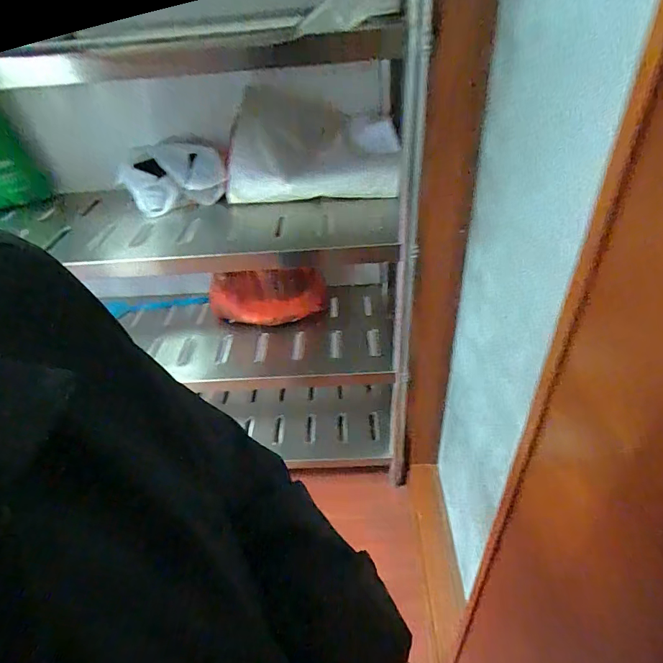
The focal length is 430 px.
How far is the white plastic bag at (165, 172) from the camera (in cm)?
93.3
